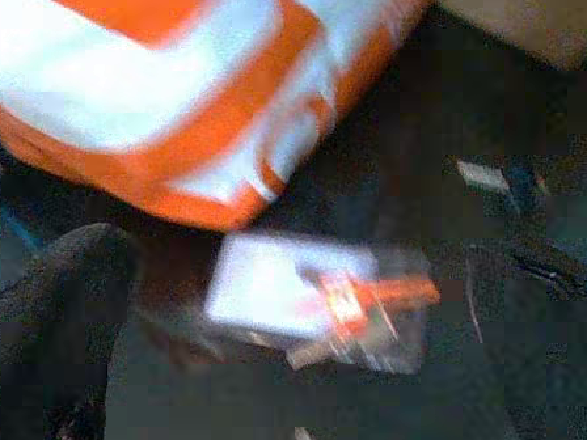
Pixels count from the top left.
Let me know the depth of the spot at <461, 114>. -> 35 cm
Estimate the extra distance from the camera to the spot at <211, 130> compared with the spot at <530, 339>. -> 17 cm
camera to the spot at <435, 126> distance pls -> 35 cm
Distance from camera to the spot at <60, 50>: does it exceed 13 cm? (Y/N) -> Y
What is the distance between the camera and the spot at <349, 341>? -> 26 cm
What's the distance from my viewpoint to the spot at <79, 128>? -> 23 cm
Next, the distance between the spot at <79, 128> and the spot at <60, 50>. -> 4 cm
